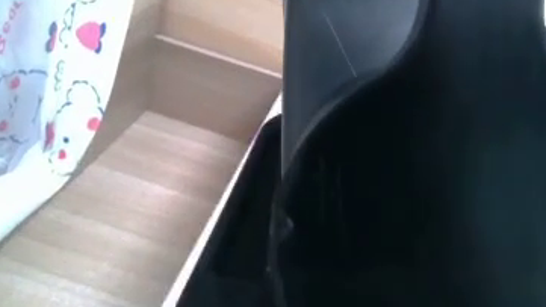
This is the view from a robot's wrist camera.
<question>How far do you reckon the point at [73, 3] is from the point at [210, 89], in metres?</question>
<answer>~0.383 metres</answer>
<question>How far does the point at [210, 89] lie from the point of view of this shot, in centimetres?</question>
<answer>~84.8 centimetres</answer>
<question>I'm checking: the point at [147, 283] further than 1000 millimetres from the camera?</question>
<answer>no</answer>
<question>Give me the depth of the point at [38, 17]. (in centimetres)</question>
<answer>~48.9 centimetres</answer>
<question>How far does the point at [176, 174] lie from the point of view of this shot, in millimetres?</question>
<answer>~768 millimetres</answer>
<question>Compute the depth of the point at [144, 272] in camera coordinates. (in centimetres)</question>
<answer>~60.2 centimetres</answer>
